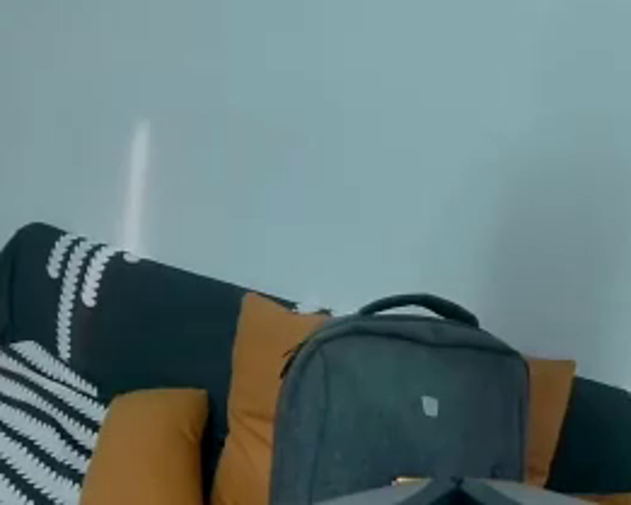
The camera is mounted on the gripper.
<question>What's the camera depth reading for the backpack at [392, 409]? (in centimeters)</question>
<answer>Roughly 33.0 centimeters from the viewpoint.</answer>
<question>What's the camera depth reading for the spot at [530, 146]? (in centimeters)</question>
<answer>Roughly 51.4 centimeters from the viewpoint.</answer>
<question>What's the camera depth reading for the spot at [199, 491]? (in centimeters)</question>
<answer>Roughly 49.7 centimeters from the viewpoint.</answer>
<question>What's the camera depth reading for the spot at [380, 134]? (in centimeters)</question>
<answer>Roughly 59.8 centimeters from the viewpoint.</answer>
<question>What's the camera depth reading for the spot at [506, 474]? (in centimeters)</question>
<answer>Roughly 28.1 centimeters from the viewpoint.</answer>
